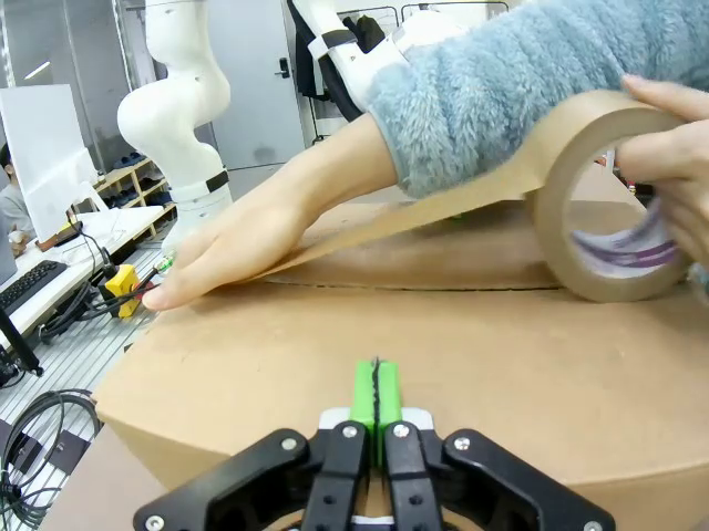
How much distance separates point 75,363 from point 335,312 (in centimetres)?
63.1

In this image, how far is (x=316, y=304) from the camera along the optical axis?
0.757ft

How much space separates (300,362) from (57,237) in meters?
1.202

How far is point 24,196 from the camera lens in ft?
1.978

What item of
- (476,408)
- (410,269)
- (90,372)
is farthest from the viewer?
(90,372)

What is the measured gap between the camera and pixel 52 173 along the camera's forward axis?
761 mm

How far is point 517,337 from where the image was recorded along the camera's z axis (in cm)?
18.3

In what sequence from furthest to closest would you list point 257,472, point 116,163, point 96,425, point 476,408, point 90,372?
point 116,163 → point 90,372 → point 96,425 → point 476,408 → point 257,472

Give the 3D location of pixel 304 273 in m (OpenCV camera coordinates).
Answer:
(-0.034, -0.001, 0.260)

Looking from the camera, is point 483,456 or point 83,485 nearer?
point 483,456

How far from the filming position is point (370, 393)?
0.130m

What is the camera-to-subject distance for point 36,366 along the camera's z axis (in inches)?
17.65

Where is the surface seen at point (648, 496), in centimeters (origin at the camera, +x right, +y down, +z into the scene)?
(11.9, 9.0, 11.0)

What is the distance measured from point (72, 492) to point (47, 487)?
258 millimetres

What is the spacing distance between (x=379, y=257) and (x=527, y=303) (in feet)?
0.341

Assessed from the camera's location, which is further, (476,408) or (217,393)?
(217,393)

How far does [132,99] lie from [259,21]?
11.357 ft

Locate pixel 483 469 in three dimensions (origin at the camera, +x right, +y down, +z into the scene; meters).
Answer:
(0.031, 0.048, 0.085)

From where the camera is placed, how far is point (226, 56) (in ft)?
10.992

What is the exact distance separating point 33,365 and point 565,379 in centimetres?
65.4

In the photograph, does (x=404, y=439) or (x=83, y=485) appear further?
(x=83, y=485)

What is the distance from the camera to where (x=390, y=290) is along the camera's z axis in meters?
0.234

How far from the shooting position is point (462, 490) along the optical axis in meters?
0.094
